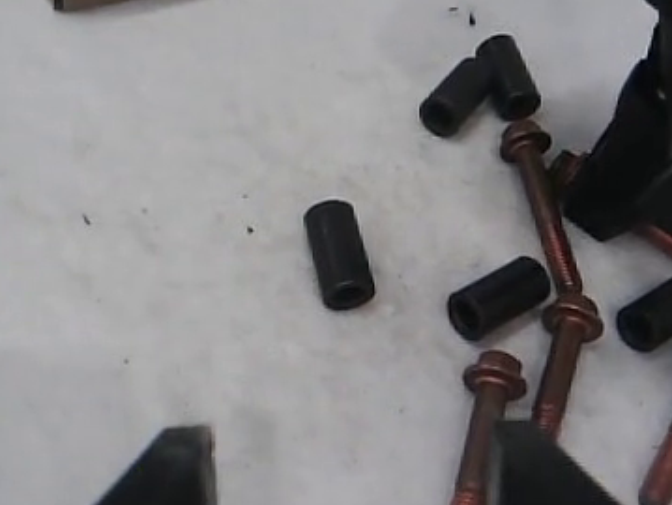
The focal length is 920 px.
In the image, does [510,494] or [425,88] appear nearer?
[510,494]

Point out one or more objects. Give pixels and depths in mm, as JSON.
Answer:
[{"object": "bolts", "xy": [474, 442], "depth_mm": 275}]

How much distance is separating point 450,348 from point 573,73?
0.17m

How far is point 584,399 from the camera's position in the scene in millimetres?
306

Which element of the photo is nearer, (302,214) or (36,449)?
(36,449)

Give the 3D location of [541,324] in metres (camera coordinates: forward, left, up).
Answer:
(0.318, -0.071, -0.025)

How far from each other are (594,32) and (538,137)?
0.349ft

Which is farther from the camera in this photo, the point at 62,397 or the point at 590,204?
the point at 590,204

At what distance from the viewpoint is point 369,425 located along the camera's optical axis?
0.910ft

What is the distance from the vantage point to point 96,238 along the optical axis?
292 mm

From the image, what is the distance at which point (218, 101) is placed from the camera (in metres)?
0.34

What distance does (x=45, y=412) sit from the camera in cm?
25.4

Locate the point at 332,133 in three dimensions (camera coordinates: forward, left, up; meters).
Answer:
(0.345, 0.001, 0.045)

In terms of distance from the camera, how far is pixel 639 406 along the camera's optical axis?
0.31 meters

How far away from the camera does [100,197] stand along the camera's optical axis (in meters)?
0.30

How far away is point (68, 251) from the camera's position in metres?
0.29

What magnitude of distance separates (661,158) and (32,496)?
0.22 m

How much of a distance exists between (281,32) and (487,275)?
5.32 inches
